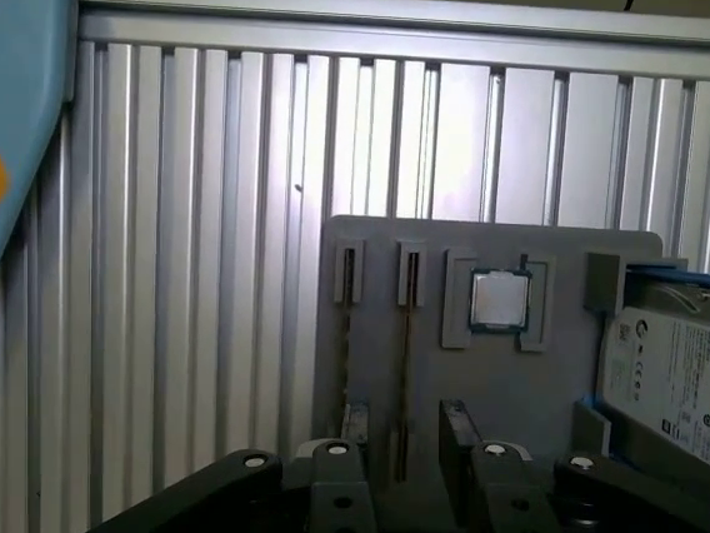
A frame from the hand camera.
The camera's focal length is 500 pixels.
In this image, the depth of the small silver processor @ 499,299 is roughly 11.2 inches.
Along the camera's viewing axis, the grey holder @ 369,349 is 11.7 inches out.
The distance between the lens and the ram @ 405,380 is 11.6 inches.
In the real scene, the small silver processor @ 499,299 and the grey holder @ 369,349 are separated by 3.3 inches, point to point.
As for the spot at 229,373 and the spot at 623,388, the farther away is the spot at 229,373.
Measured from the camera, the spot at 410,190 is 11.9 inches away.
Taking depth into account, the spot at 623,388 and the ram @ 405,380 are 4.8 inches apart.
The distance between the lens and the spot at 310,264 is 12.0 inches.
